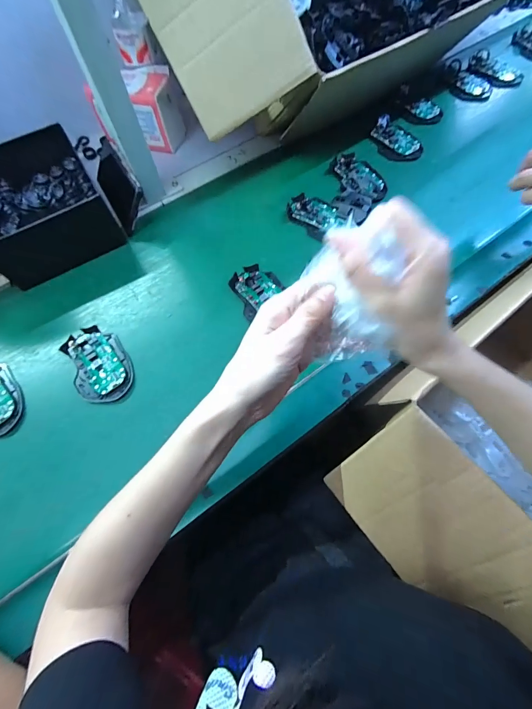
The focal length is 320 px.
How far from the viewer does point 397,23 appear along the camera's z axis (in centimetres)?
47.9

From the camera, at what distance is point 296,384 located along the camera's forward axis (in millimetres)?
410

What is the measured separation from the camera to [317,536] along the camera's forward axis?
0.420 meters

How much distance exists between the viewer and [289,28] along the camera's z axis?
0.422 meters

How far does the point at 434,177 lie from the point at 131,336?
0.620 meters

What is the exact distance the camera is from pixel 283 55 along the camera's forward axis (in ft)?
1.438

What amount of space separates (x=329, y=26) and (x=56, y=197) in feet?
1.688

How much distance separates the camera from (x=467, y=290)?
1.507ft

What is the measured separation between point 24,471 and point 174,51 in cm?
58.6

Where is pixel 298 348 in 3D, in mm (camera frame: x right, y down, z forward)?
(23, -4, 227)

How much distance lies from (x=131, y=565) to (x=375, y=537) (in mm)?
285

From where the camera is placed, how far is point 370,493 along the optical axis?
0.385 metres

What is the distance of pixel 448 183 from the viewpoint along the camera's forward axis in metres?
0.595

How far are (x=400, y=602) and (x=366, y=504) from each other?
0.129m

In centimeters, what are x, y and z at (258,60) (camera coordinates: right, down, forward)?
(-1.1, -40.8, 44.6)

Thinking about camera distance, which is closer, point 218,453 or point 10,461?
point 218,453

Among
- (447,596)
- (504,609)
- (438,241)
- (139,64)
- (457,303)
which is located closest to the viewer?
(438,241)

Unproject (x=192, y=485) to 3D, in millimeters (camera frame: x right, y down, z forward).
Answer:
(-57, 102, 250)

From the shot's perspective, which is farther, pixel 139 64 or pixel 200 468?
pixel 139 64

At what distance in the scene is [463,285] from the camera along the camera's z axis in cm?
46.6

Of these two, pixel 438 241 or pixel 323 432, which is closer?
pixel 438 241

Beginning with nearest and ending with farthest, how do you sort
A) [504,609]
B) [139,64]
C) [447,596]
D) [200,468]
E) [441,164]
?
1. [200,468]
2. [504,609]
3. [447,596]
4. [139,64]
5. [441,164]

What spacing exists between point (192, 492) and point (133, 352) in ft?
0.825
